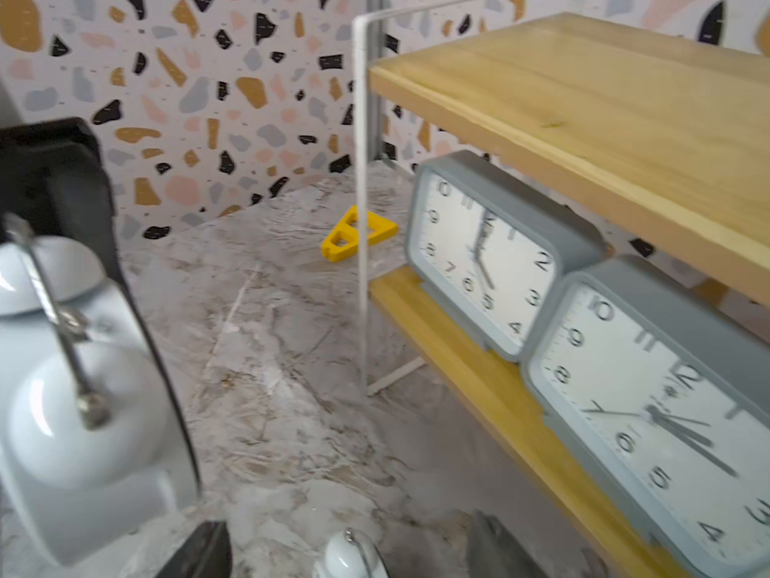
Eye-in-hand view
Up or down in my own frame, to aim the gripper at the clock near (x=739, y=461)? Move down.
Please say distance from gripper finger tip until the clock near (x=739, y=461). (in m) 0.202 m away.
